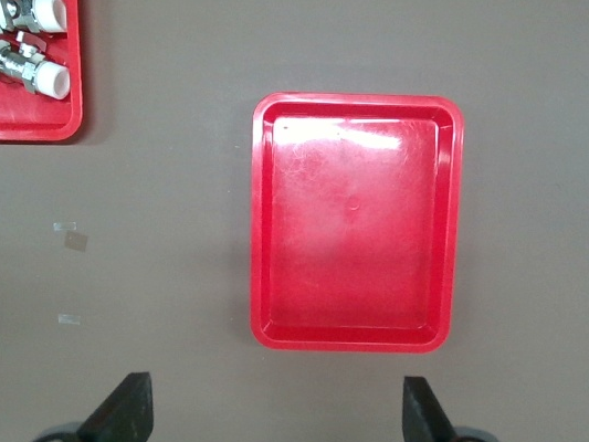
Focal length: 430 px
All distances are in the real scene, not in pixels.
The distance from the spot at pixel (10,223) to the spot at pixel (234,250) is 31 centimetres.
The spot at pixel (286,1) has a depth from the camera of 55 centimetres.
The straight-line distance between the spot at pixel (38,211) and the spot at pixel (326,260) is 40 centimetres.
